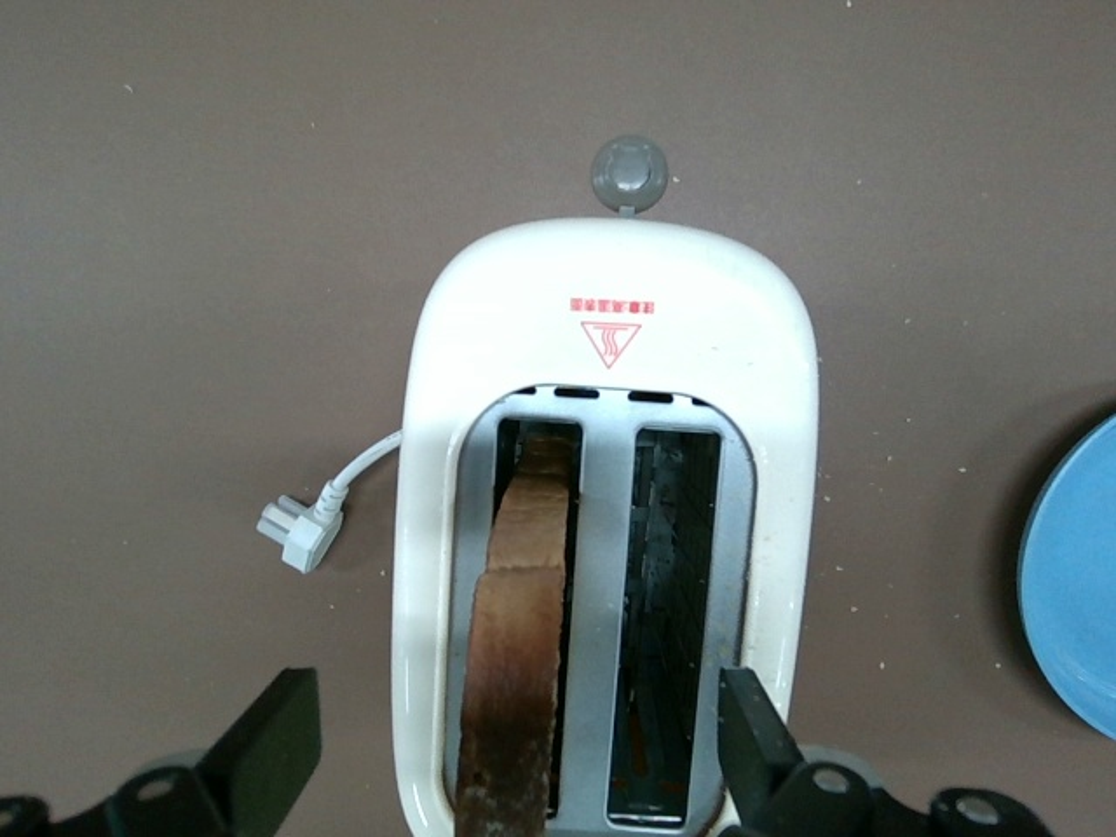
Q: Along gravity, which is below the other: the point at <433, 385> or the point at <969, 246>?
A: the point at <969, 246>
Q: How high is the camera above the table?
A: 359 mm
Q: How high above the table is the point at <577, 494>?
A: 149 mm
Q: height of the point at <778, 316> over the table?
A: 158 mm
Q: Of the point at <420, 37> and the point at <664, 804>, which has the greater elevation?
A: the point at <664, 804>
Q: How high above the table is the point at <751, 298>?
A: 159 mm
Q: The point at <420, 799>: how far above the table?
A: 160 mm
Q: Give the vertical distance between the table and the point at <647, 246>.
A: 159 mm
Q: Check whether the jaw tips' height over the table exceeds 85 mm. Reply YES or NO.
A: YES
